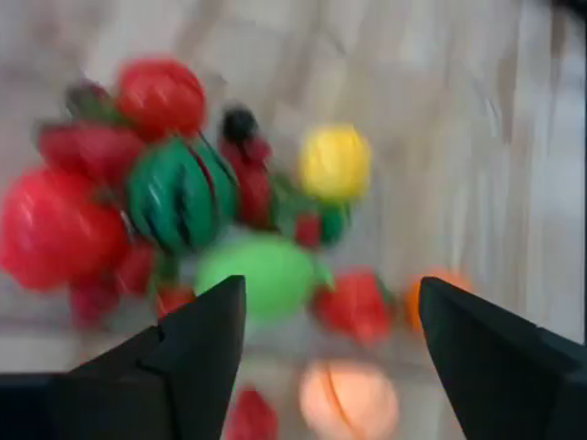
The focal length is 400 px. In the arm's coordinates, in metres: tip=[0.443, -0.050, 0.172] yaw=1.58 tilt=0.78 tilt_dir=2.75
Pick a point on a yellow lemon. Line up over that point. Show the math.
Yellow lemon: at (336, 152)
Spot straight below the gripper: (224, 337)
Offset right in the picture ≈ 0.054 m
Offset up in the picture ≈ 0.113 m
Picture right, in the arm's axes = (cos(yaw), sin(yaw)) = (cos(1.58), sin(1.58)) = (-0.009, 1.000)
Picture up, in the arm's axes = (-sin(yaw), cos(yaw)) = (-1.000, -0.009)
Move = offset right × picture right + offset up × picture up = 0.054 × (-0.009, 1.000) + 0.113 × (-1.000, -0.009) = (-0.113, 0.053) m
Goal = tip + move = (0.443, -0.050) + (-0.113, 0.053) = (0.330, 0.003) m
Length of the move = √((-0.113)² + 0.053²) = 0.125 m
Lined up before the move (within 0.02 m)? 0.125 ≥ 0.02, so no
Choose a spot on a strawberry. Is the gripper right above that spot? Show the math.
Strawberry: at (89, 148)
Spot straight below the gripper: (224, 337)
Offset right in the picture ≈ -0.086 m
Offset up in the picture ≈ 0.086 m
Picture right, in the arm's axes = (cos(yaw), sin(yaw)) = (cos(1.58), sin(1.58)) = (-0.009, 1.000)
Picture up, in the arm's axes = (-sin(yaw), cos(yaw)) = (-1.000, -0.009)
Move = offset right × picture right + offset up × picture up = -0.086 × (-0.009, 1.000) + 0.086 × (-1.000, -0.009) = (-0.085, -0.087) m
Goal = tip + move = (0.443, -0.050) + (-0.085, -0.087) = (0.358, -0.137) m
Length of the move = √((-0.085)² + (-0.087)²) = 0.122 m
Lined up (within 0.02 m)? 0.122 ≥ 0.02, so no
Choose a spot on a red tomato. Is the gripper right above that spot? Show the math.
Red tomato: at (59, 231)
Spot straight below the gripper: (224, 337)
Offset right in the picture ≈ -0.091 m
Offset up in the picture ≈ 0.040 m
Picture right, in the arm's axes = (cos(yaw), sin(yaw)) = (cos(1.58), sin(1.58)) = (-0.009, 1.000)
Picture up, in the arm's axes = (-sin(yaw), cos(yaw)) = (-1.000, -0.009)
Move = offset right × picture right + offset up × picture up = -0.091 × (-0.009, 1.000) + 0.040 × (-1.000, -0.009) = (-0.039, -0.091) m
Goal = tip + move = (0.443, -0.050) + (-0.039, -0.091) = (0.404, -0.141) m
Length of the move = √((-0.039)² + (-0.091)²) = 0.099 m
Lined up (within 0.02 m)? 0.099 ≥ 0.02, so no
